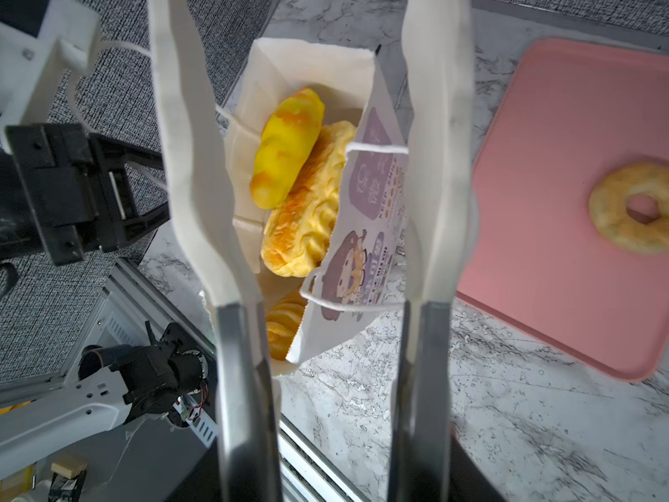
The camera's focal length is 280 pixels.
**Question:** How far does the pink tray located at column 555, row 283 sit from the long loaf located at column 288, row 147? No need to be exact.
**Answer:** About 38 centimeters.

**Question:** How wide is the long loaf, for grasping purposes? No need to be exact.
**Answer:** About 4 centimeters.

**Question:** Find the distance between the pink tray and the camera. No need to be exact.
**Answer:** About 37 centimeters.

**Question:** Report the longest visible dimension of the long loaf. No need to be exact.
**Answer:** About 11 centimeters.

